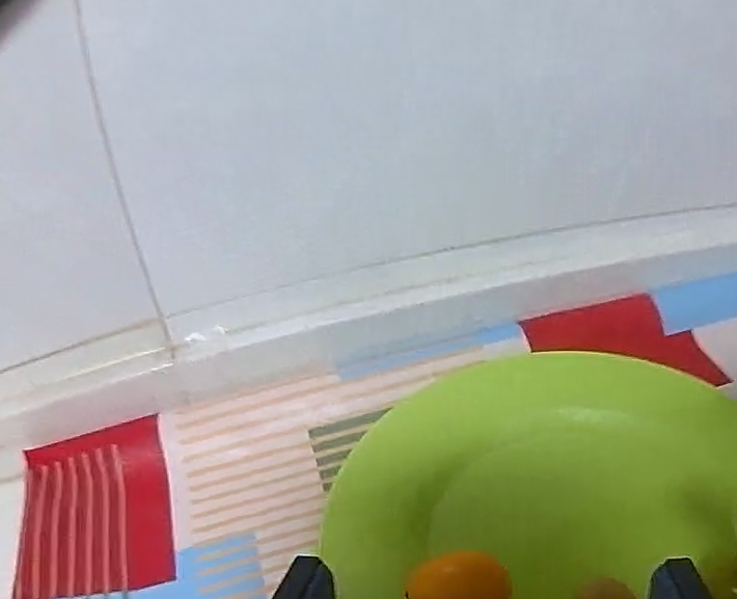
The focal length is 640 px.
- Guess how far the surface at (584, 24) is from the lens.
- 288 mm
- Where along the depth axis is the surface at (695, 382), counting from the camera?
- 287 mm
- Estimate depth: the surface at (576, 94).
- 309 mm
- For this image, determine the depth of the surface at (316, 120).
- 292 mm
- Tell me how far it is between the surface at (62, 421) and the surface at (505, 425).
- 238 mm
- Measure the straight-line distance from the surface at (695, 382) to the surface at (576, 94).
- 161 mm
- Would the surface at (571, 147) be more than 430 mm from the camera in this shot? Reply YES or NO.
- NO
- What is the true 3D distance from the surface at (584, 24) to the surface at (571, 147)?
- 69 mm
